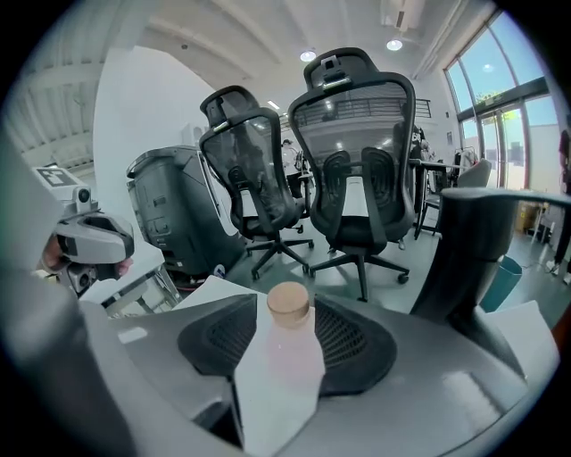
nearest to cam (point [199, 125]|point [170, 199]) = point [170, 199]
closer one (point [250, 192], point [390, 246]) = point [250, 192]
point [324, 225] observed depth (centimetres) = 62.8
